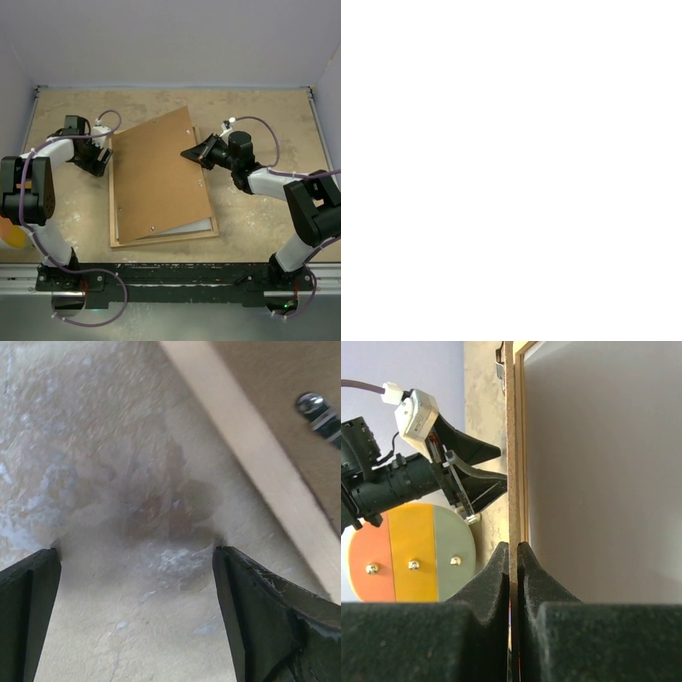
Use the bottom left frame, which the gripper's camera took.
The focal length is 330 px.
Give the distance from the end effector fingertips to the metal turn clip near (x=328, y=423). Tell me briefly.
9.3cm, roughly.
